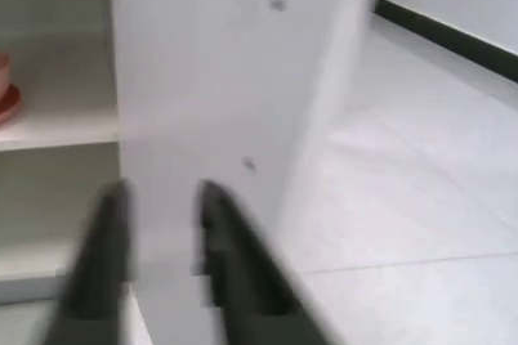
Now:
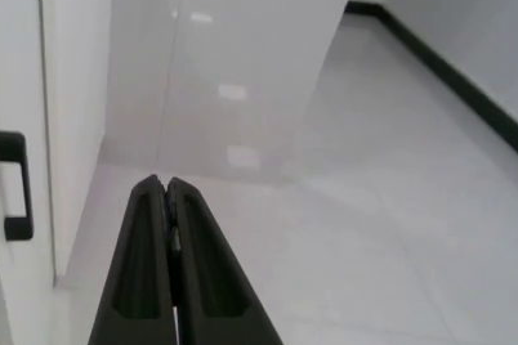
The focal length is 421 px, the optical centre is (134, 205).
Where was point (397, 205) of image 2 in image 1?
[423, 143]
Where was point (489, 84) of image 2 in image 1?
[454, 21]
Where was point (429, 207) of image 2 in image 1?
[452, 139]
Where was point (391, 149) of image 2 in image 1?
[392, 95]
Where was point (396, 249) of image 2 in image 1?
[441, 182]
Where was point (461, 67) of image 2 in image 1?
[423, 12]
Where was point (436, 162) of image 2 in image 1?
[437, 99]
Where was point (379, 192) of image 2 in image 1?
[401, 135]
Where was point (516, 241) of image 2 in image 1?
out of view
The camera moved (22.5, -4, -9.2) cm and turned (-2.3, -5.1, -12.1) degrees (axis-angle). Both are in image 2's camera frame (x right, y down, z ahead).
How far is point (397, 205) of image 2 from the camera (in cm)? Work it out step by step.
In image 1: (423, 143)
Lens distortion: small
Without the rotation = (423, 143) rotated by (2.3, 5.1, 12.1) degrees = (492, 192)
Shift in x = 492 - 397 = 95 px
Pixels from centre = 492 - 134 = 358 px
Depth = (focal length · move right - pixels from centre · move ahead) / shift = (421 · 22.5 - 358 · (-9.2)) / 95 = (9472.5 - (-3293.6)) / 95 = 12766.1 / 95 = 134.4 cm
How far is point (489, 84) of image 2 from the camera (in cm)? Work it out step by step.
In image 1: (454, 21)
Lens distortion: too large to triangulate
Depth ≈ 179.5 cm
